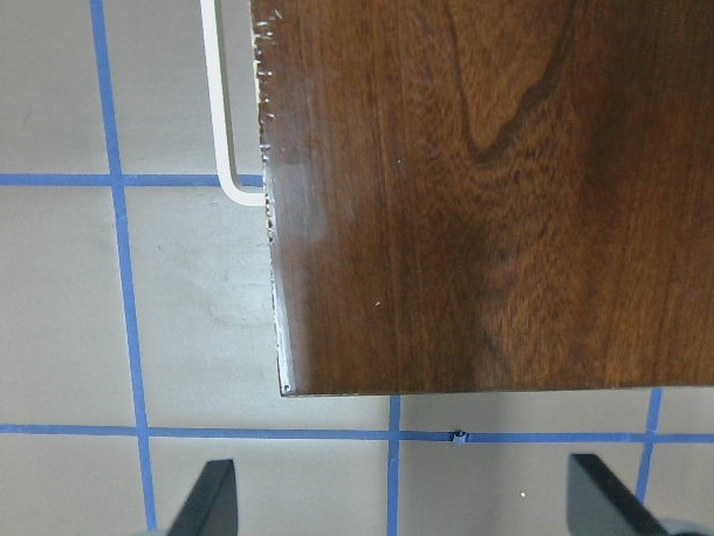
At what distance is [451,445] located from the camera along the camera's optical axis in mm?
516

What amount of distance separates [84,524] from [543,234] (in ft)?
1.78

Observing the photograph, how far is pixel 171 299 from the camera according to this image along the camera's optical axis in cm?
48.7

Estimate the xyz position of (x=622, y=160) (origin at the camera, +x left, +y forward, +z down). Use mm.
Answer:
(-121, 248, -49)

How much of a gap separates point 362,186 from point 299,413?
1.046ft

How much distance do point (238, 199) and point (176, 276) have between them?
0.20 meters

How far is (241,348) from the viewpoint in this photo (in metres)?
0.50

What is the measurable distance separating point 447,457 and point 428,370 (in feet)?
0.92

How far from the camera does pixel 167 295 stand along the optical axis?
48.6cm

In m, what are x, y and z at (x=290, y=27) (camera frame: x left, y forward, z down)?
(0.028, 0.233, -0.103)

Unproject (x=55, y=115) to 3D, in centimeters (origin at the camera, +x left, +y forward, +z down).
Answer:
(25.0, 45.1, -12.7)

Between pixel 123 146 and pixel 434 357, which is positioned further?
pixel 123 146

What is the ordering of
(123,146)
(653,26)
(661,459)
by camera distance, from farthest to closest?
(661,459)
(123,146)
(653,26)

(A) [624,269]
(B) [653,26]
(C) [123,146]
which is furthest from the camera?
(C) [123,146]

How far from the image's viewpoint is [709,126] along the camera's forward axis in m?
0.24

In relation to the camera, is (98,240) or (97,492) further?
(97,492)

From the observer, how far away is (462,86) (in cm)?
23.9

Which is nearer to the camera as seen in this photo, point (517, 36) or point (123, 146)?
point (517, 36)

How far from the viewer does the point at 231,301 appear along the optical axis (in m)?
0.49

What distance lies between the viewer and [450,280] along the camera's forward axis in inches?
10.31

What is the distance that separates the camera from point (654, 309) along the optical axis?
267 mm

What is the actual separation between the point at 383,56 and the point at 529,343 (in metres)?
0.15

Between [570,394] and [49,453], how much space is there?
50.5 cm
